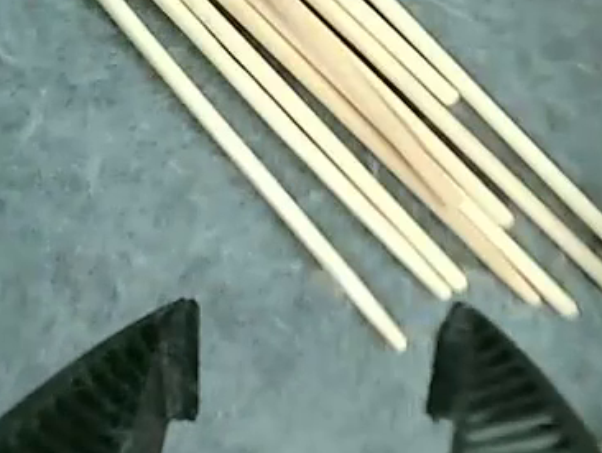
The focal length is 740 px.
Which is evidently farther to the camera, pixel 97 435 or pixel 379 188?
pixel 379 188

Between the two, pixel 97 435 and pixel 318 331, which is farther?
pixel 318 331

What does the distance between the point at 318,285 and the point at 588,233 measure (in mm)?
101

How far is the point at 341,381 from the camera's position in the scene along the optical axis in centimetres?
26.3

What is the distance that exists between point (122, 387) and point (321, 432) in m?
0.167

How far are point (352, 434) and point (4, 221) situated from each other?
0.449 feet

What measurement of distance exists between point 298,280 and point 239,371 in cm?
3.6

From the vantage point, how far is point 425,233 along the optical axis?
0.865 feet

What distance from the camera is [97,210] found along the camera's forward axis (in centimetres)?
23.3

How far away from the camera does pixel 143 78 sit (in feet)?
0.766

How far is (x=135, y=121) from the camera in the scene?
23.4 cm

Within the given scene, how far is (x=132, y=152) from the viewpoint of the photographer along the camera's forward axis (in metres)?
0.234

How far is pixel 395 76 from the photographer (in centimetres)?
24.9

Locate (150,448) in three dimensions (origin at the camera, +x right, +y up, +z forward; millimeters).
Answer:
(-22, -33, 111)

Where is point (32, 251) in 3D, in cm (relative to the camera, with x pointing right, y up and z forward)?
(-8.4, -0.8, 22.8)

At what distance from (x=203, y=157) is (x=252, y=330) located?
60 mm

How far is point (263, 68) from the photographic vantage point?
240mm

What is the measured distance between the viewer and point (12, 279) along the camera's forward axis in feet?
0.744

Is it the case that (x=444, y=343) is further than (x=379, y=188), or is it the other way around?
(x=379, y=188)

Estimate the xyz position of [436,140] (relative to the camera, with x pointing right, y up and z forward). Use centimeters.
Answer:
(4.5, 2.9, 25.6)
